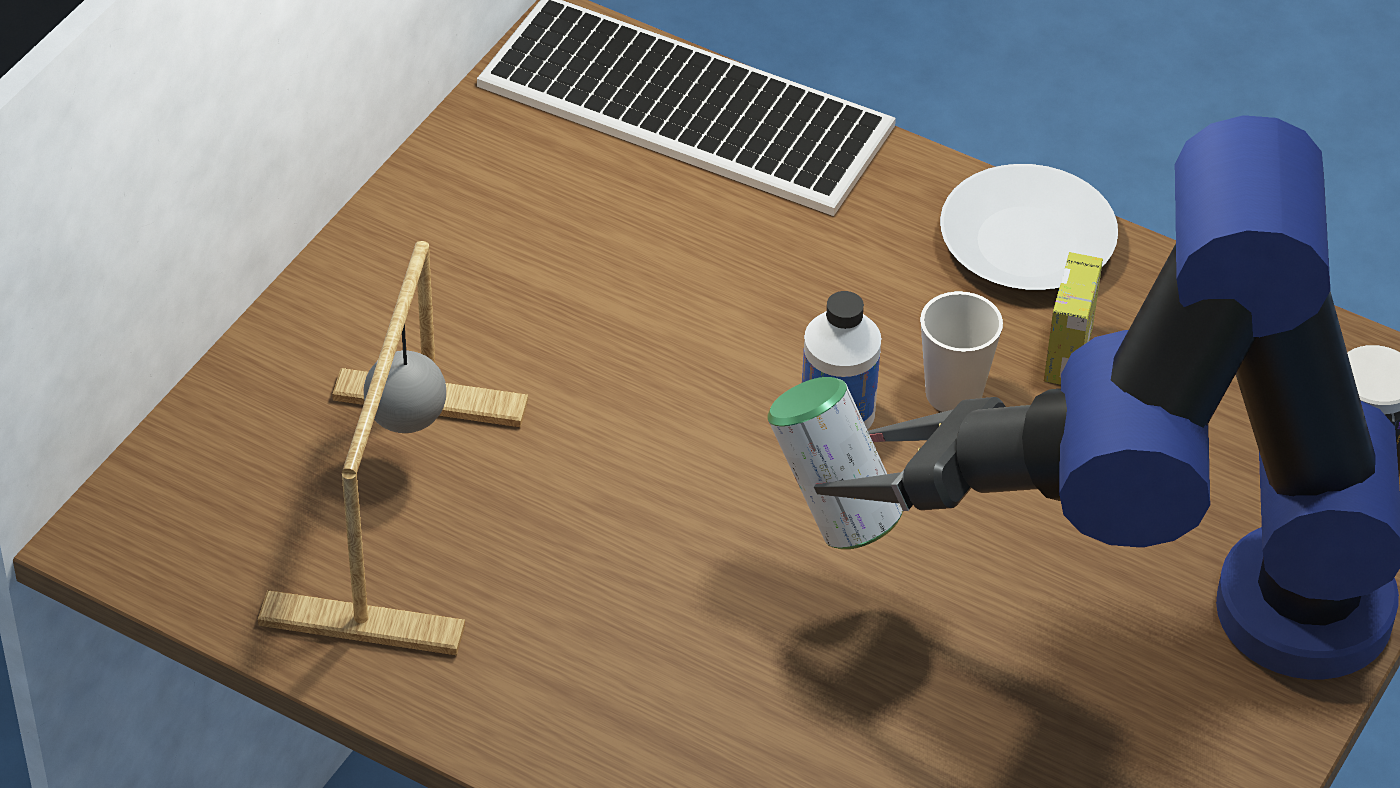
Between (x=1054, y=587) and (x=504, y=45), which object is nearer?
(x=1054, y=587)

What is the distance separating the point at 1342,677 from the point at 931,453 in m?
0.406

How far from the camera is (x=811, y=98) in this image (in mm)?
3190

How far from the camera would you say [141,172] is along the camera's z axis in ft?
9.098

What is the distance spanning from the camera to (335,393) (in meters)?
2.947

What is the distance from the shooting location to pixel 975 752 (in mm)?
2723

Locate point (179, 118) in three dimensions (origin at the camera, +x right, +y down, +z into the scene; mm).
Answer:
(-411, -217, 2793)

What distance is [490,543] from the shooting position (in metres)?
2.855

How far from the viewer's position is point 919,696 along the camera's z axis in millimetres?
2759

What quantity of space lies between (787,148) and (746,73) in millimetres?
104

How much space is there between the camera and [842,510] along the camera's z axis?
2.716 metres

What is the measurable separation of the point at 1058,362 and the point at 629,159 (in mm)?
450

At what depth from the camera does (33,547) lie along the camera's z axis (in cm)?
284.3

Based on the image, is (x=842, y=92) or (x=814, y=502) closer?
(x=814, y=502)

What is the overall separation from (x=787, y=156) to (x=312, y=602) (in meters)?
0.638

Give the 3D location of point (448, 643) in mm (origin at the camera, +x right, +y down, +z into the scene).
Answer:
(-197, 195, 2770)

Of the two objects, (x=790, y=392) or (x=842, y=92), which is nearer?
(x=790, y=392)
